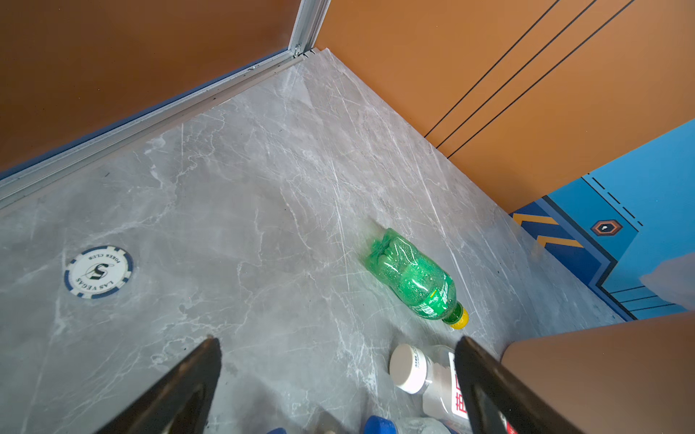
Query: Down or up in the picture: which way must the labelled bottle near (421, 371) go to end up at the poker chip?
Result: up
Query: To land on the crushed green bottle near (418, 281), should the labelled bottle near (421, 371) move up or down on screen?
Result: up
Query: As seen in the frame, on which horizontal side of the poker chip are the fingertips?
Result: right
Query: Is the end effector positioned to the right of the crushed green bottle near (418, 281)? (yes/no)
Result: no
Query: Does the labelled bottle near (421, 371) have to be shifted right or left in the frame to come in line with the gripper?
Result: left
